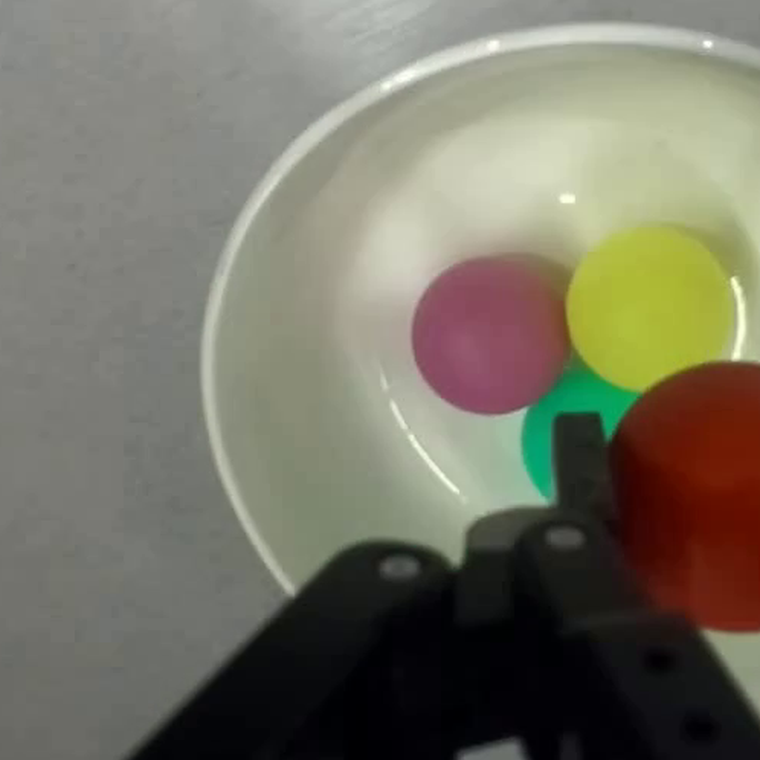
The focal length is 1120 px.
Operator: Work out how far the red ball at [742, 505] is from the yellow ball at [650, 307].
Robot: Roughly 11.6 centimeters in a straight line.
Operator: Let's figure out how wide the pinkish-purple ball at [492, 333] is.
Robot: I'd say 3.8 centimeters.
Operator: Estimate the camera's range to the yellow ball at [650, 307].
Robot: Its depth is about 26.2 centimeters.
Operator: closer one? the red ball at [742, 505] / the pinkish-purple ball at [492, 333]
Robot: It's the red ball.
